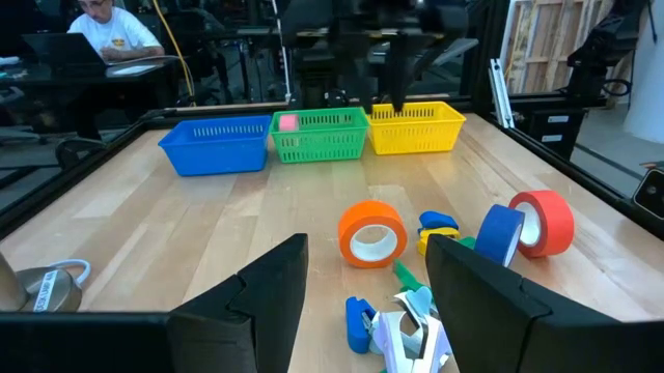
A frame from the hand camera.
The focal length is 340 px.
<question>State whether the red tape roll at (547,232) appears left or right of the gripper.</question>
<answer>right</answer>
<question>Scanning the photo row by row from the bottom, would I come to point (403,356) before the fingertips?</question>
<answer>yes</answer>
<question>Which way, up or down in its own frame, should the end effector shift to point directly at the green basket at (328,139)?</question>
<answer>down</answer>
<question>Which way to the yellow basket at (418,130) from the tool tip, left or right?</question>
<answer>right</answer>
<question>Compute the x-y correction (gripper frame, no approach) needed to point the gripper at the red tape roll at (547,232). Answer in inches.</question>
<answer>right 6.9 in, then down 3.1 in</answer>
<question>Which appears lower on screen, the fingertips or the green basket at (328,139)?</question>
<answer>the fingertips</answer>
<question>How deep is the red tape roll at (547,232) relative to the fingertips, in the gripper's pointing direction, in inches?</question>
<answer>6.5 in</answer>
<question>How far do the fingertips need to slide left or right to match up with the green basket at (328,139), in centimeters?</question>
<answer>left 2.1 cm</answer>
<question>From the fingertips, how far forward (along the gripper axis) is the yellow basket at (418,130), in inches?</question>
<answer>16.7 in</answer>
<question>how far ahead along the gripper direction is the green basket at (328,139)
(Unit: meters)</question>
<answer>0.401 m</answer>
